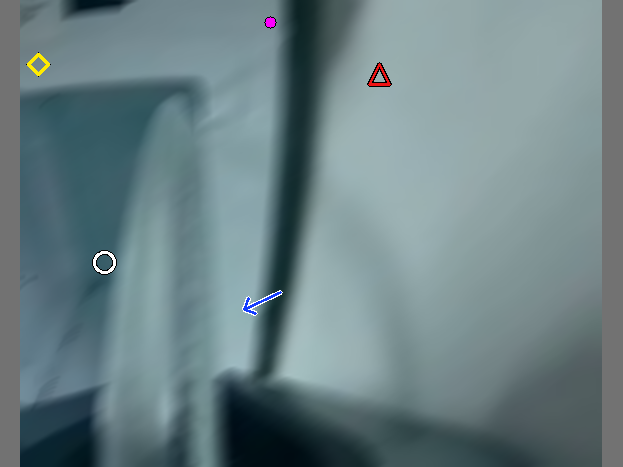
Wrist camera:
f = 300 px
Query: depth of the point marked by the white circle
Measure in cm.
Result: 36.8 cm
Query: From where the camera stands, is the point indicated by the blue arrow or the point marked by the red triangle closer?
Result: the point marked by the red triangle
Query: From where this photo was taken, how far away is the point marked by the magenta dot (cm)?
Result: 9.3 cm
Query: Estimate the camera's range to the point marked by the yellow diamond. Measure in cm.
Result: 6.7 cm
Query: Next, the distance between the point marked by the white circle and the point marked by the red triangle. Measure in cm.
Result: 43.8 cm
